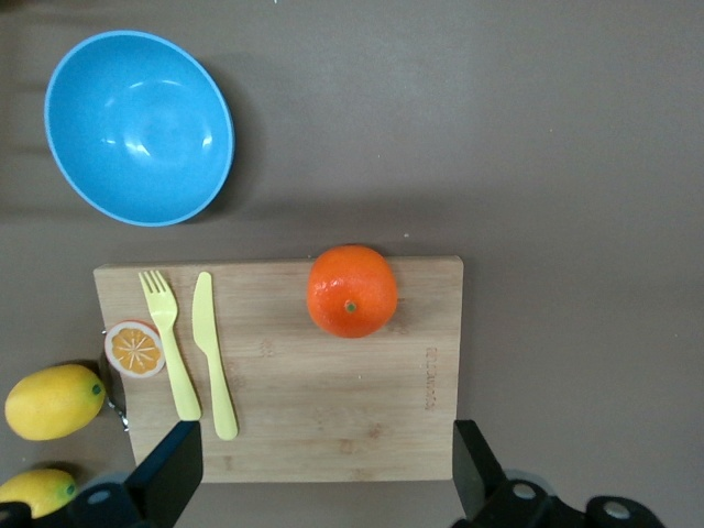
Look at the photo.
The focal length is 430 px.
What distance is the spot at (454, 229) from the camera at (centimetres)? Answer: 37.8
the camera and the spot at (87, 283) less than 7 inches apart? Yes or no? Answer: No.
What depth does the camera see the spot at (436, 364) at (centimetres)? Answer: 40.1
